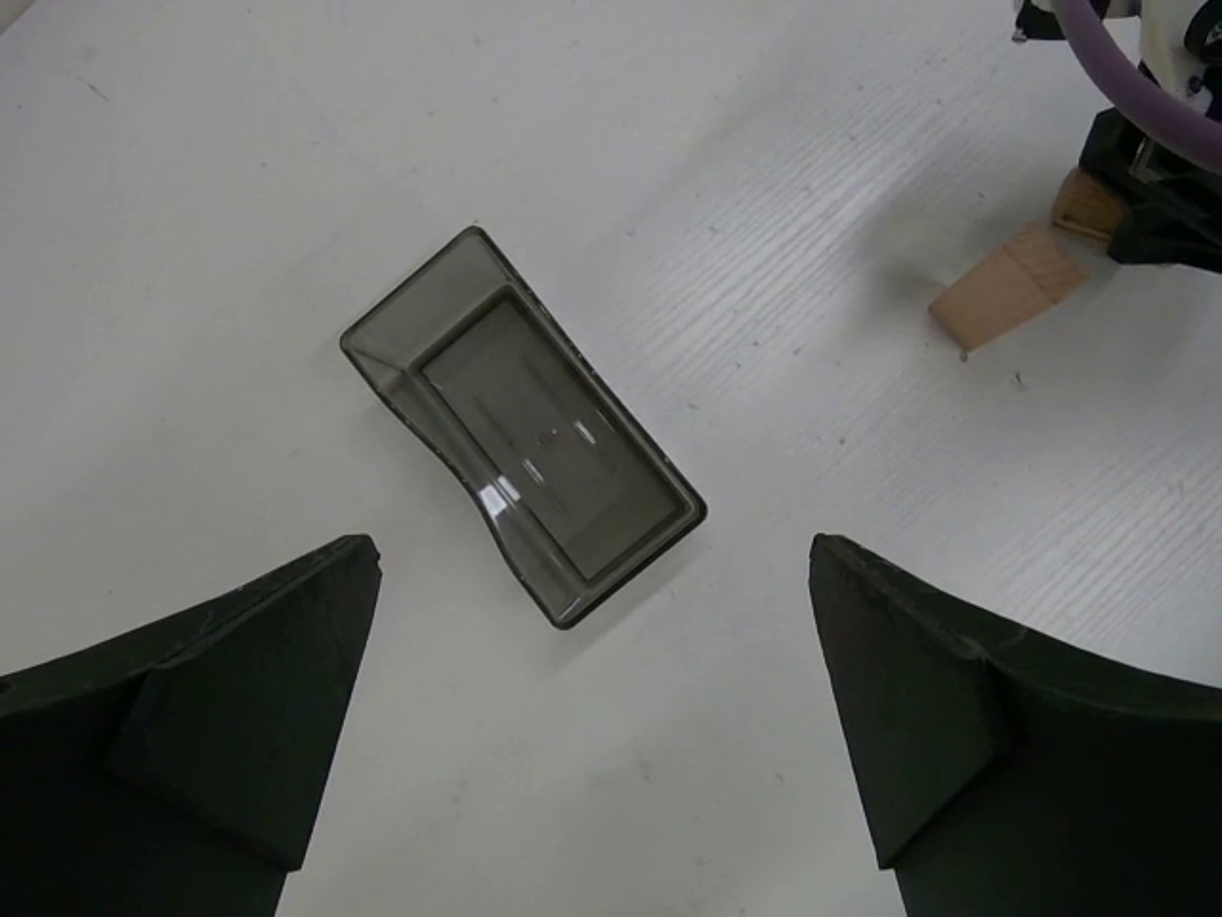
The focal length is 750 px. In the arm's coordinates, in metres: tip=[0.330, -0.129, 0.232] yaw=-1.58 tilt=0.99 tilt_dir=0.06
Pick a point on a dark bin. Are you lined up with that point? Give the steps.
Dark bin: pixel (545, 444)
Where the gripper would land if it went straight down: (656, 545)
Error right in the picture ≈ -0.055 m
Error up in the picture ≈ 0.050 m
Picture right, in the arm's axes = (cos(yaw), sin(yaw)) = (cos(-1.58), sin(-1.58)) = (-0.009, -1.000)
Picture up, in the arm's axes = (-sin(yaw), cos(yaw)) = (1.000, -0.009)
Move = error right × picture right + error up × picture up = -0.055 × (-0.009, -1.000) + 0.050 × (1.000, -0.009) = (0.050, 0.055) m
Goal = tip + move = (0.330, -0.129) + (0.050, 0.055) = (0.380, -0.074) m
Distance to move = √(0.050² + 0.055²) = 0.074 m
Lined up (within 0.02 m)? 0.074 ≥ 0.02, so no
